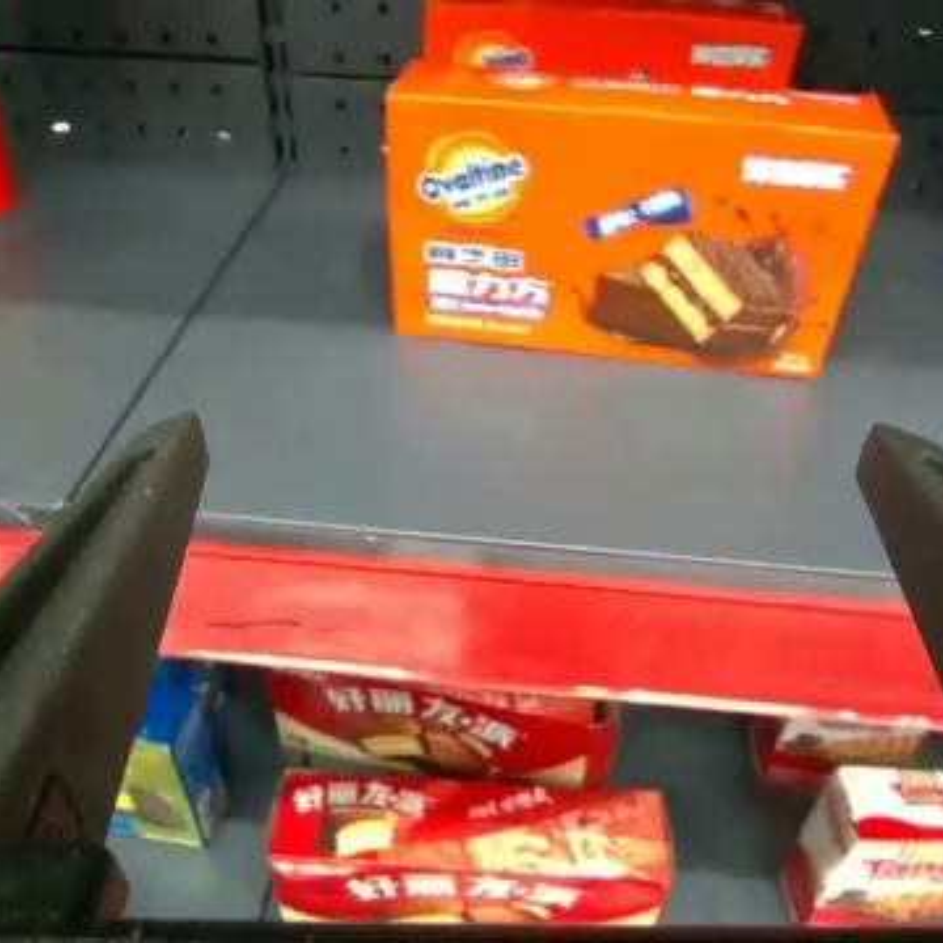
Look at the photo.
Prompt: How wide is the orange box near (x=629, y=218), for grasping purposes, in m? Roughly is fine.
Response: 0.10 m

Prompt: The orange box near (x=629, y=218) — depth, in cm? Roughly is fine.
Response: 31 cm

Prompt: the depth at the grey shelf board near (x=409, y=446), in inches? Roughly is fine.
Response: 12 in

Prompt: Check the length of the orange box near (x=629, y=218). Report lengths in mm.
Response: 171 mm

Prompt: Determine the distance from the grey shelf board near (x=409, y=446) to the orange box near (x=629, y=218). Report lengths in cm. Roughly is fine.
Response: 11 cm

